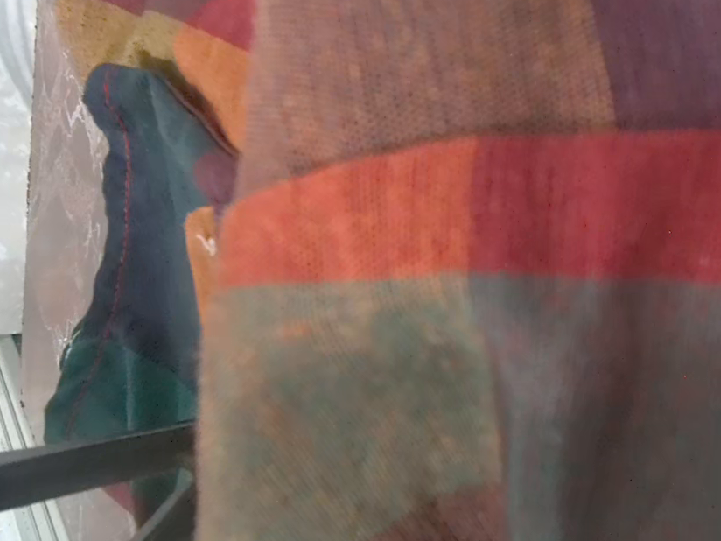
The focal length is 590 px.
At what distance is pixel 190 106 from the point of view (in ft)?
0.534

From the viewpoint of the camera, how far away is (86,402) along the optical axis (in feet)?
0.732

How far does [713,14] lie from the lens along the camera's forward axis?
5.5 cm

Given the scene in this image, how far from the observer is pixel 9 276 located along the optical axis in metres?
0.527

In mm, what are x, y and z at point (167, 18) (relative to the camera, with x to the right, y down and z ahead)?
(-47, -62, 178)

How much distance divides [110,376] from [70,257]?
0.472ft

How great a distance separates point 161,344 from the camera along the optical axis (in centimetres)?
21.0

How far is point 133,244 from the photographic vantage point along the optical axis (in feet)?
0.691

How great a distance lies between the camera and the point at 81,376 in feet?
0.739

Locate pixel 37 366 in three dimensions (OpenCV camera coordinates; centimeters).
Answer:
(-18.6, 5.6, 42.3)

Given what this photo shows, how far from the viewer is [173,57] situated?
170mm

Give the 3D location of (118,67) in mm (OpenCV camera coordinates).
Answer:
(-60, -50, 182)

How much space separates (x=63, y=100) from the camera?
0.349 m
